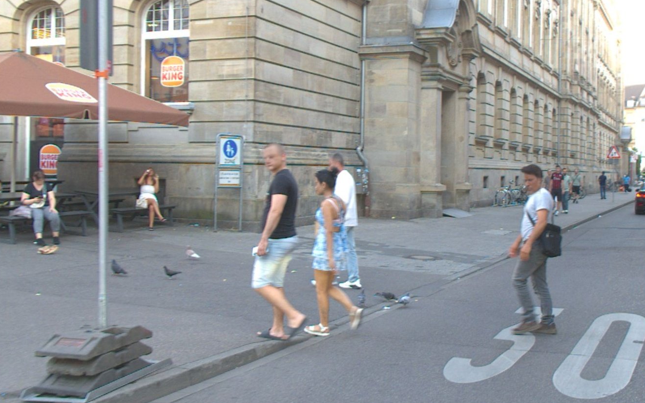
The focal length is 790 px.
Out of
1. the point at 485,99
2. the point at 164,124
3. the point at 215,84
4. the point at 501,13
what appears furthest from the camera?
the point at 501,13

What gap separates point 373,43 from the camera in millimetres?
23701

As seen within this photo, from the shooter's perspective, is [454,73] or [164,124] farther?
[454,73]

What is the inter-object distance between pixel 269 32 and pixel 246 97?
1.64 m

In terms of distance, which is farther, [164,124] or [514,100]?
[514,100]

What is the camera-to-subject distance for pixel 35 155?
2162 centimetres

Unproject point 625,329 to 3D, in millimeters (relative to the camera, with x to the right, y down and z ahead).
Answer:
(3125, 1264, 8030)

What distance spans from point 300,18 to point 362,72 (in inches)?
168

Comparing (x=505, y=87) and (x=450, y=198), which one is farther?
(x=505, y=87)

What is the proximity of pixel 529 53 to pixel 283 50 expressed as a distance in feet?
88.3

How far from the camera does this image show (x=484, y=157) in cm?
3432

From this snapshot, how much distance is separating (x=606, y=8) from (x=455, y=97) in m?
57.2

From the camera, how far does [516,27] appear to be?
40442 mm

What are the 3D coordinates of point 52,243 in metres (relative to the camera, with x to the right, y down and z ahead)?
(-4.84, 0.72, 14.44)

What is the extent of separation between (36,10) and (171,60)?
4.37 metres

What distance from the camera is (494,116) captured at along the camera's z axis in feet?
124

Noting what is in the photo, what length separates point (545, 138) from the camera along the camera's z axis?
49934mm

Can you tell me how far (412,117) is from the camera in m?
23.5

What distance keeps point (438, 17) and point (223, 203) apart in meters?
10.2

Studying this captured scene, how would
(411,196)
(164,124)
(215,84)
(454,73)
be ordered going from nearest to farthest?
(164,124), (215,84), (411,196), (454,73)

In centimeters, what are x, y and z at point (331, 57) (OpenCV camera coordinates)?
(24, -383, 2187)

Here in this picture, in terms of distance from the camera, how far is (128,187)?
767 inches

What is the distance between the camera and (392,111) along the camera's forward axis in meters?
23.5
